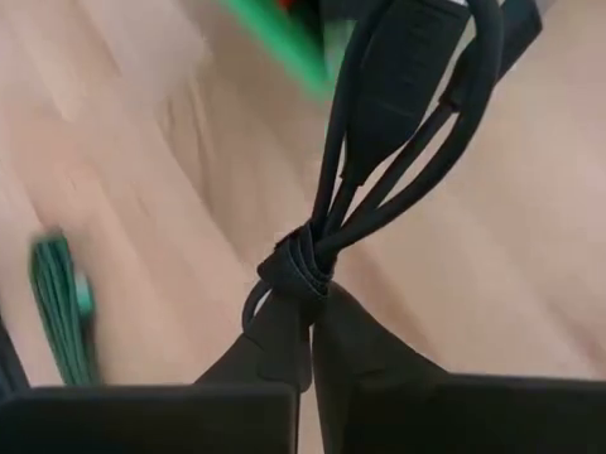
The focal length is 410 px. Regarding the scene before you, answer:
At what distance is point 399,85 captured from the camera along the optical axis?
8.6cm

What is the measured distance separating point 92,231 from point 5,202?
2.80 inches

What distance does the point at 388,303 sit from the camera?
0.173 meters

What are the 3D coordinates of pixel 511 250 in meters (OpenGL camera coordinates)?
(0.078, -0.009, -0.163)

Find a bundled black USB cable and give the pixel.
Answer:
[403, 87]

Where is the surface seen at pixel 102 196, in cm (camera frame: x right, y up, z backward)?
(-10.9, 1.7, -21.2)

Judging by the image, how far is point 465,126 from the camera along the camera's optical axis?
91 millimetres

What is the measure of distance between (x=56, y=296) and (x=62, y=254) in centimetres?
2.4

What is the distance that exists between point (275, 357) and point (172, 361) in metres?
0.151

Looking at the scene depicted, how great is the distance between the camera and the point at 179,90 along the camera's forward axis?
0.204 metres

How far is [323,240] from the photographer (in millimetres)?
98

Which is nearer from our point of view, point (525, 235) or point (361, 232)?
point (361, 232)

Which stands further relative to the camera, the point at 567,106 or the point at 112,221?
the point at 112,221

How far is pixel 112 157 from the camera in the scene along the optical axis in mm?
212

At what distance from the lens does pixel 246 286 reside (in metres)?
0.189

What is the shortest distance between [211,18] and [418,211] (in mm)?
138

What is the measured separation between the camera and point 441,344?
0.548ft
